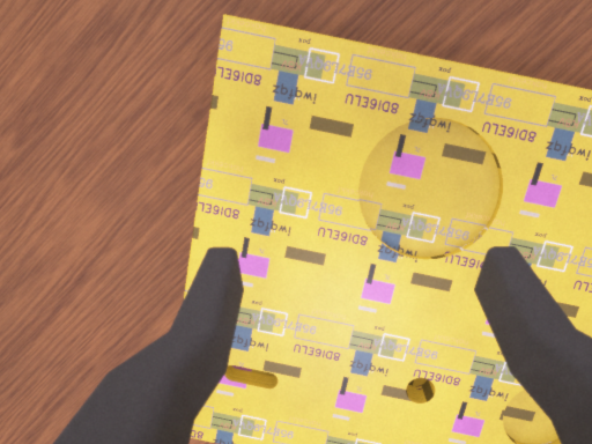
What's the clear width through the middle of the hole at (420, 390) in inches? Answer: 0.5 in
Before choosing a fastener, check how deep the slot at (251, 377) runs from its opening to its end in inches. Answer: 0.4 in
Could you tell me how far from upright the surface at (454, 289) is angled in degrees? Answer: 90 deg
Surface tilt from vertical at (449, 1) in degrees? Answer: 90 deg
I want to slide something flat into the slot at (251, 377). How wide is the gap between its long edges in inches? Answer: 0.3 in
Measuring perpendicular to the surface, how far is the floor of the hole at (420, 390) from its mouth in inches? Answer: 0.5 in
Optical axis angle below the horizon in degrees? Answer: 76 deg
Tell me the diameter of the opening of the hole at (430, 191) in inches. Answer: 2.1 in
